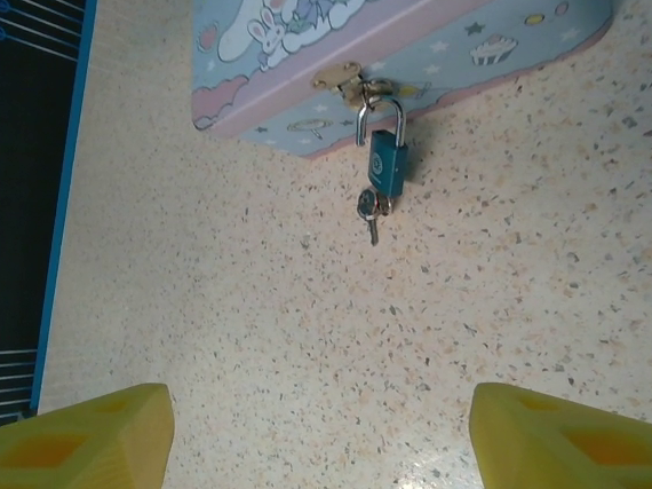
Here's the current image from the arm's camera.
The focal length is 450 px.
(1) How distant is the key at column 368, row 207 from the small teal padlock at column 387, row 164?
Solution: 3.3cm
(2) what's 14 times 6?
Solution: 84
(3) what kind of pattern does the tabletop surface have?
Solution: speckled, like terrazzo
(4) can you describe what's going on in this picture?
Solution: a pastel box with cartoon pictures sits on a pale speckled surface, with an open padlock hanging from its metal latch and keys still in the lock. two yellow gripper fingers poke in from the bottom corners. along the left edge there's a dark area with a blue border.
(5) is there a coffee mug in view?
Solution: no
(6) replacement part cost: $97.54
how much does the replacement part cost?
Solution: $97.54
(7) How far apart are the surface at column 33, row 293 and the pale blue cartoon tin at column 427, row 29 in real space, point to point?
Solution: 68.0cm
